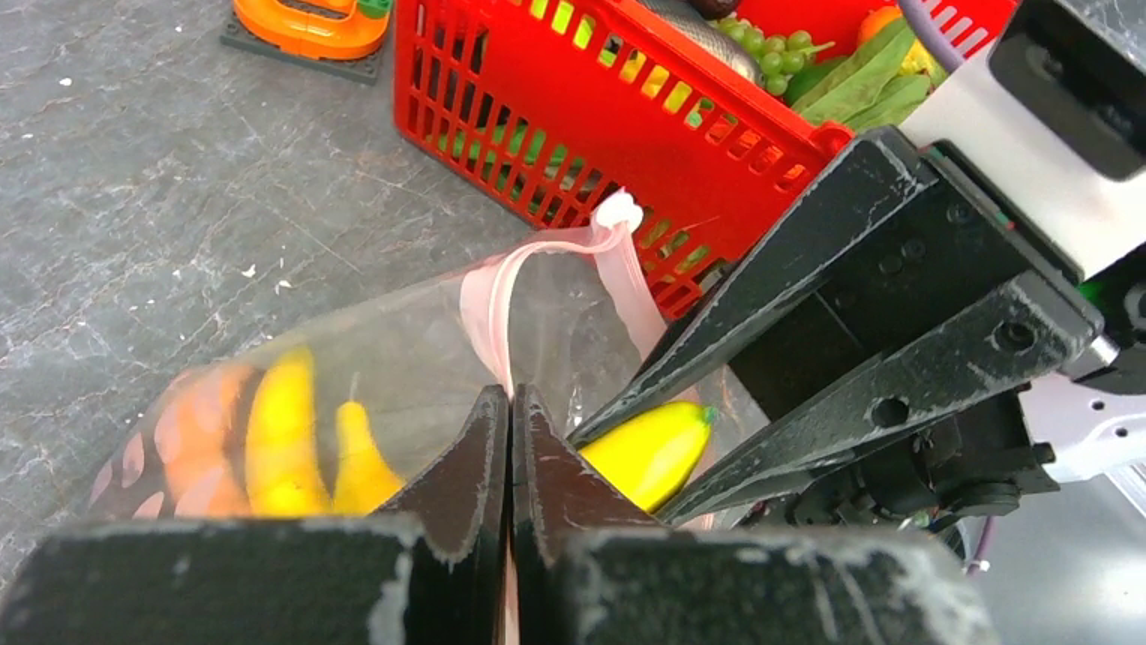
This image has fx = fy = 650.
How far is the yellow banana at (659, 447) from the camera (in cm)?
18.5
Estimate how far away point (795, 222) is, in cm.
17.7
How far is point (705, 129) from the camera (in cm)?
37.4
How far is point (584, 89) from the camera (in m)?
0.396
